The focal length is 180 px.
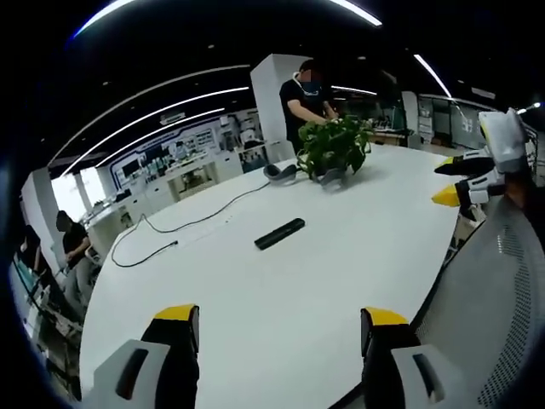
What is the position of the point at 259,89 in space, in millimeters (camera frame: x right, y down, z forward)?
(-443, -2530, 2832)

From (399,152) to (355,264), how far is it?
1.167m

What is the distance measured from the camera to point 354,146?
700 mm

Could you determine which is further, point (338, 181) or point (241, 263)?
point (338, 181)

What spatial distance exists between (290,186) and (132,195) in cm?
255.1

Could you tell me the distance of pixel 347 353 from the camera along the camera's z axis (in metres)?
0.191

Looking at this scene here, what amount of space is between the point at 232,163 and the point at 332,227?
7.942 ft

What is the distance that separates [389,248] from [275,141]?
3002 millimetres

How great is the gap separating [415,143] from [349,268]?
274.5 centimetres

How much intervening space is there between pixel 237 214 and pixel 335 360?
0.567 metres

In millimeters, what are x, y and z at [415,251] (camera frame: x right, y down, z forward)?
(300, 72, 316)

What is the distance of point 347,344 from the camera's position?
0.668 feet

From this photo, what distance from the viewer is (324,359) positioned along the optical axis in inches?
7.59

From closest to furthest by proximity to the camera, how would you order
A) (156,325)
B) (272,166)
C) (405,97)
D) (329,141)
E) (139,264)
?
(156,325), (139,264), (329,141), (272,166), (405,97)

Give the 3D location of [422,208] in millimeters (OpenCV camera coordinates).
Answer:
(446, -35, 441)

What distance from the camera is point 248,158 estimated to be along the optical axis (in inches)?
122.12

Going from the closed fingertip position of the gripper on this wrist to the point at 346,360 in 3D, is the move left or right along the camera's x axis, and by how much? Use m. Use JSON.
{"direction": "right", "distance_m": 0.092}

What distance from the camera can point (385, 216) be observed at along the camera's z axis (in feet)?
1.484

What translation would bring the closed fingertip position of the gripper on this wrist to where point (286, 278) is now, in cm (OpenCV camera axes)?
(1.2, 6.8, 22.6)

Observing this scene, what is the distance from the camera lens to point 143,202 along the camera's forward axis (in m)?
1.979

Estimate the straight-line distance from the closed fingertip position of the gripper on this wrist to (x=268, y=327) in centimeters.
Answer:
18.6

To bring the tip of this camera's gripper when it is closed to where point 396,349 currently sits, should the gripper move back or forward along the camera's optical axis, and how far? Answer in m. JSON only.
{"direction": "back", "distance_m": 0.070}

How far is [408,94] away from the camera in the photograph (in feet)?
11.221

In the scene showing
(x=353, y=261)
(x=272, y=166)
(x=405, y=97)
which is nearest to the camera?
(x=353, y=261)

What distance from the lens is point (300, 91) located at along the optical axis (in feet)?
4.038

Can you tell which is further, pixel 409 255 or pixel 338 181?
pixel 338 181
